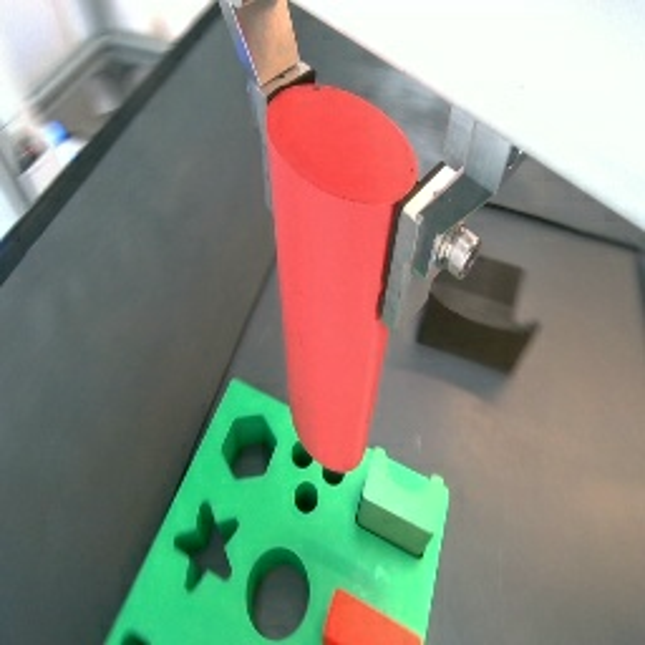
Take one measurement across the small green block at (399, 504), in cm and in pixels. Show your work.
Physical size ≈ 5.8 cm
Opposite edges: (383, 537), (415, 474)
Apparent size = √((415 - 383)² + (537 - 474)²) = 71 px
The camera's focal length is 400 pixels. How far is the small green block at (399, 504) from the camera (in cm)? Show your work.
Depth = focal length × physical size / apparent size = 400 × 5.8 / 71 = 32.7 cm
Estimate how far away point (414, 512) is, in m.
0.302
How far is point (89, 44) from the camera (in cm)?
87.3
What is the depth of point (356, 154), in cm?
12.4
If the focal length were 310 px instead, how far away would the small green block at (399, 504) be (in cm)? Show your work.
Depth = focal length × physical size / apparent size = 310 × 5.8 / 71 = 25.3 cm
